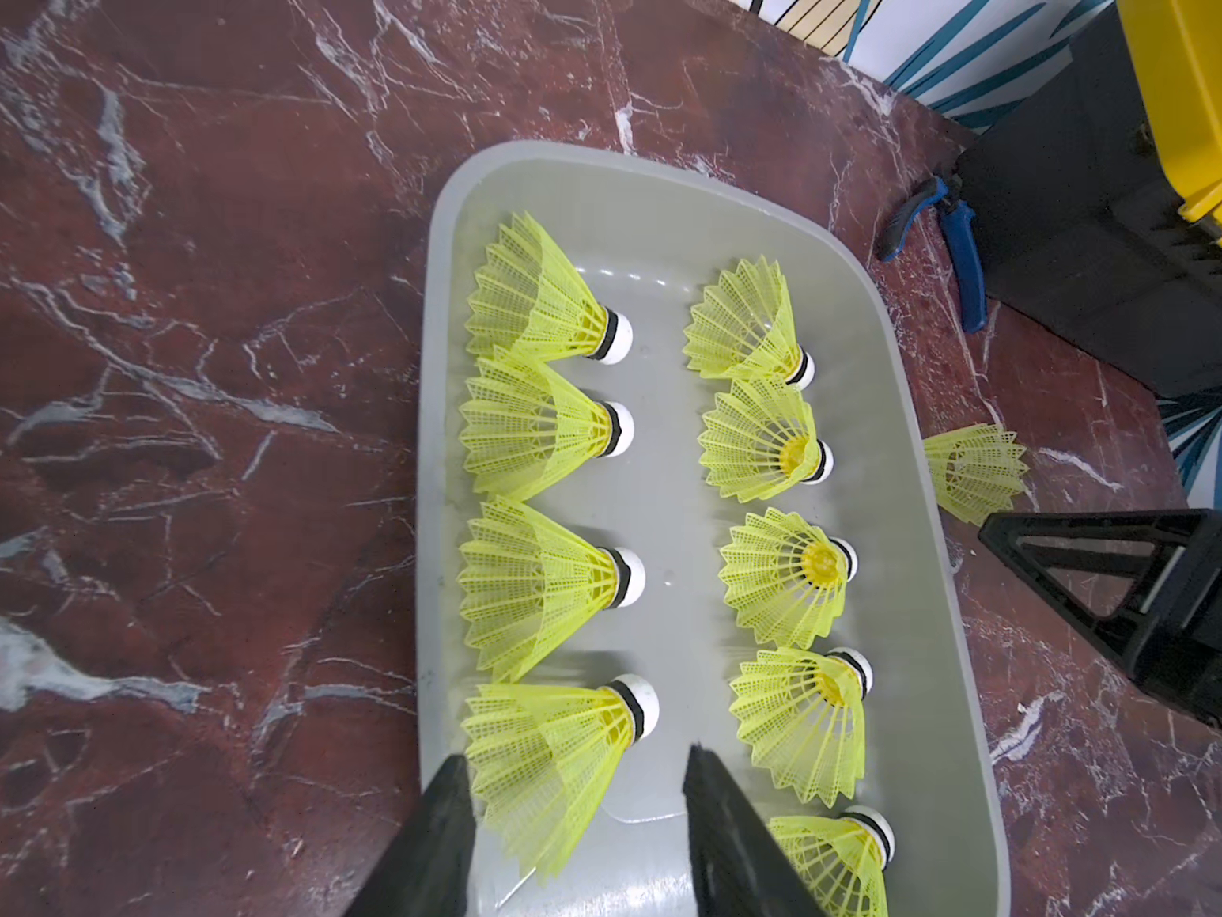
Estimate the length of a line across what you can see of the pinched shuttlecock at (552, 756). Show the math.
Real size ≈ 5.6 cm
Endpoints: (468, 702), (605, 790)
Size in pixels = √((605 - 468)² + (790 - 702)²) = 163 px
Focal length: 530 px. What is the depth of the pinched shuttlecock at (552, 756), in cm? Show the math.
Depth = focal length · real size / size in pixels = 530 · 5.6 / 163 = 18.2 cm
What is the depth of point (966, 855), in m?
0.25
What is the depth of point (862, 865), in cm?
22.3
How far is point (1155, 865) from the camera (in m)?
0.38
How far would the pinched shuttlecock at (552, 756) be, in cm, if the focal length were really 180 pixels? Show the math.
Depth = focal length · real size / size in pixels = 180 · 5.6 / 163 = 6.2 cm
